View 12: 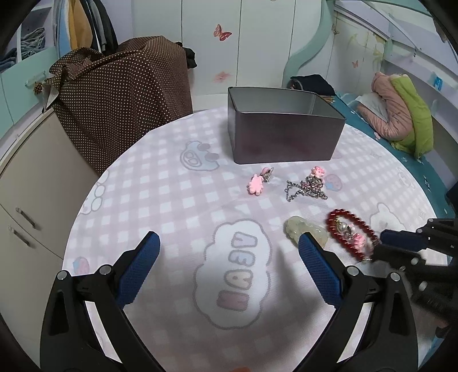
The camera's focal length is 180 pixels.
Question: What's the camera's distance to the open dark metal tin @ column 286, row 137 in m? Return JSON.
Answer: {"result_m": 0.189}

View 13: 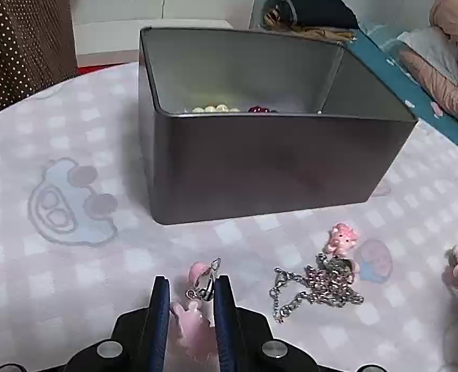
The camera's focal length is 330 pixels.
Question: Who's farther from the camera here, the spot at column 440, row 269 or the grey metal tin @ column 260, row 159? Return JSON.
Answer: {"result": "spot at column 440, row 269"}

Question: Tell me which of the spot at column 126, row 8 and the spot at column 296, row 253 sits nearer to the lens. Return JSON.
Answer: {"result": "spot at column 296, row 253"}

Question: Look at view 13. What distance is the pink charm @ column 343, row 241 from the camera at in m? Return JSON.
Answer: {"result_m": 0.175}

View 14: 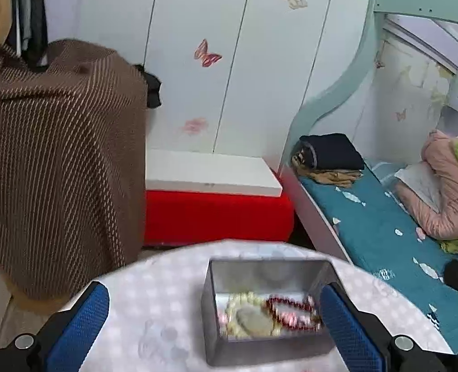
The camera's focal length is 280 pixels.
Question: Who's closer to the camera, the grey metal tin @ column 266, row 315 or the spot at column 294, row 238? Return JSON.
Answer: {"result": "grey metal tin @ column 266, row 315"}

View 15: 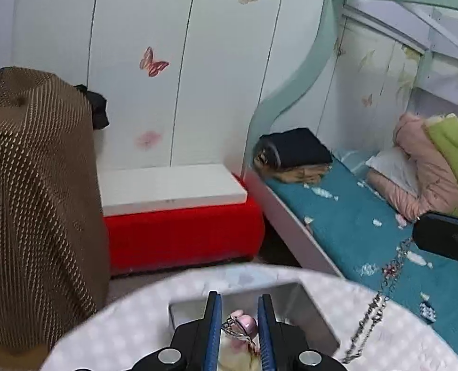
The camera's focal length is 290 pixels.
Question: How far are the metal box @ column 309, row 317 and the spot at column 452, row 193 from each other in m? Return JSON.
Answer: {"result_m": 1.168}

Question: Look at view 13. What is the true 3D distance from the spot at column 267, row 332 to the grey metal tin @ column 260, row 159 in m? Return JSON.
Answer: {"result_m": 0.081}

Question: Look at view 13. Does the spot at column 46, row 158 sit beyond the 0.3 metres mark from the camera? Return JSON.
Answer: {"result": false}

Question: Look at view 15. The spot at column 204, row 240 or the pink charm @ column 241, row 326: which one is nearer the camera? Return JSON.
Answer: {"result": "pink charm @ column 241, row 326"}

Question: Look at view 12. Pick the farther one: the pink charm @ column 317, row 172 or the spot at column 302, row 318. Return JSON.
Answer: {"result": "pink charm @ column 317, row 172"}

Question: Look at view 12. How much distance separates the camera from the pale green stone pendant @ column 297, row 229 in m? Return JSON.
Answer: {"result_m": 0.144}

